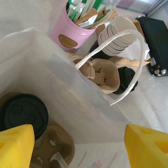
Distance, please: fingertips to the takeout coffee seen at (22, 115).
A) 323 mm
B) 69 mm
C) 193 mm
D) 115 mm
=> C)
